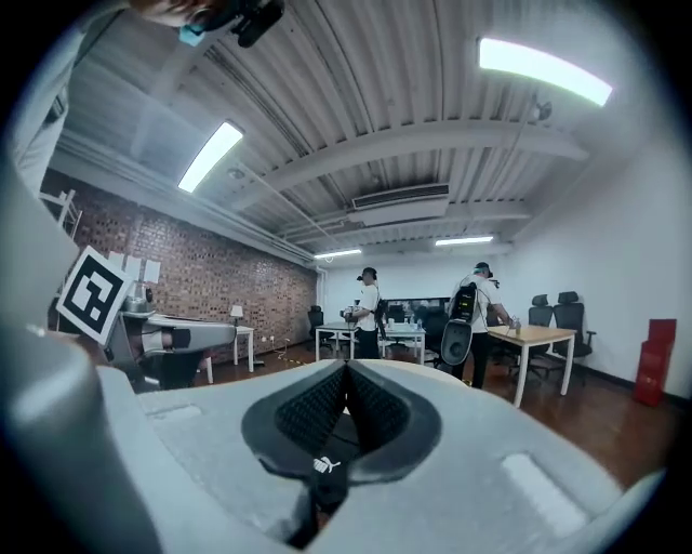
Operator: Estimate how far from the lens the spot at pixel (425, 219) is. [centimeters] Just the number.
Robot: 277.1
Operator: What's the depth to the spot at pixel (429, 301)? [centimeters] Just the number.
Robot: 435.7
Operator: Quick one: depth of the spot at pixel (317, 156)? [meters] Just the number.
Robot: 1.658
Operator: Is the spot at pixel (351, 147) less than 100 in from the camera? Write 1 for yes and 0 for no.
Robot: 1
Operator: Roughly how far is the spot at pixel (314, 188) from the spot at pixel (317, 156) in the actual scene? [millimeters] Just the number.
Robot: 742
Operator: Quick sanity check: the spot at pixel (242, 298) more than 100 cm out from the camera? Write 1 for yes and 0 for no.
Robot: 1
